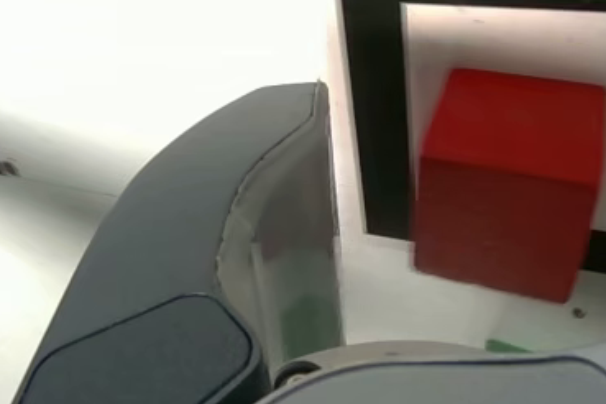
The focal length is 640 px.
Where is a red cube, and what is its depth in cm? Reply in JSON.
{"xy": [511, 160], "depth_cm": 14.4}
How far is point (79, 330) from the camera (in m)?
0.073
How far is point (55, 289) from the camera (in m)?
0.339
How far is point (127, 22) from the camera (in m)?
0.204
